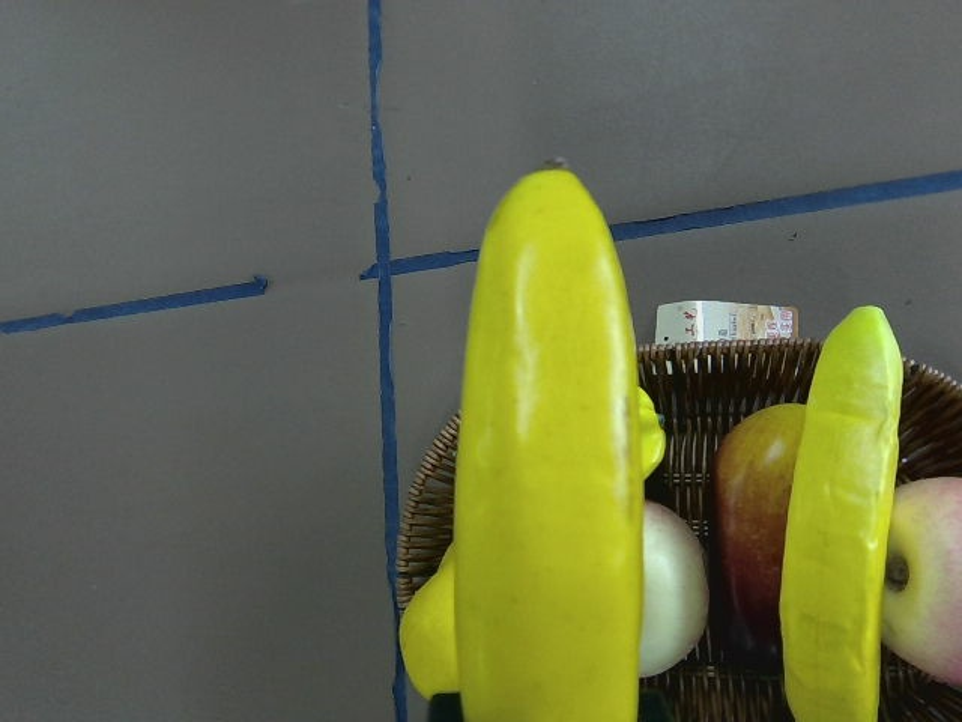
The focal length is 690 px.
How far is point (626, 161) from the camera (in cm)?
41.0
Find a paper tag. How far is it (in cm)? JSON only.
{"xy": [686, 319], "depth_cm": 38.1}
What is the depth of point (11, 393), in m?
0.537
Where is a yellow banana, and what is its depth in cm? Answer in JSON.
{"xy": [844, 488], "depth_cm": 26.4}
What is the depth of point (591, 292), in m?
0.129
